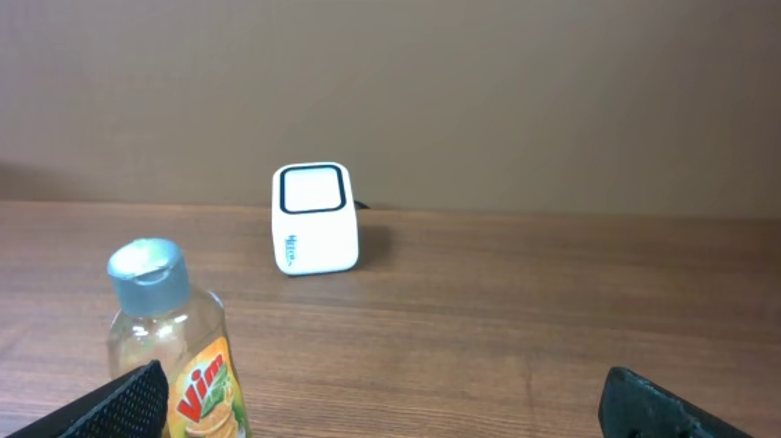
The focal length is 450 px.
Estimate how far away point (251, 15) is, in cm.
55.2
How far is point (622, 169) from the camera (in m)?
0.58
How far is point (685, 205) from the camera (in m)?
0.59
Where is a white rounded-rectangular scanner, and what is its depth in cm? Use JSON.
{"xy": [312, 201], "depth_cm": 49.9}
